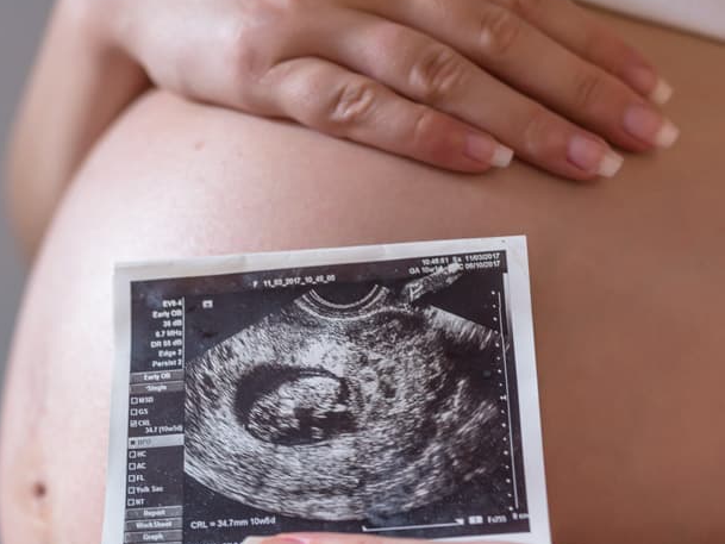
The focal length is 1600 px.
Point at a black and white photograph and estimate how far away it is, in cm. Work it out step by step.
Location: (320, 402)
Endpoints: (113, 445), (531, 360)
Size in pixels = sqrt((531 - 113)^2 + (445 - 360)^2) = 427 px
Actual size: about 10.5 cm
Depth = focal length * actual size / size in pixels = 1600 * 10.5 / 427 = 39.3 cm
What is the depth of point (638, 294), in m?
0.41
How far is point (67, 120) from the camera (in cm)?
53.8
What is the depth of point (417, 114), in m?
0.42
